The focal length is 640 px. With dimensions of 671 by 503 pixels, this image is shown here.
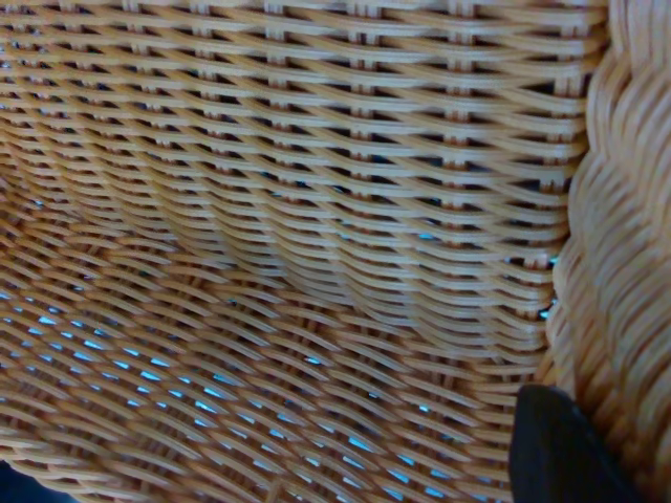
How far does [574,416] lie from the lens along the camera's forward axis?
101 millimetres

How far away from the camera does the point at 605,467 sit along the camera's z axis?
93 mm

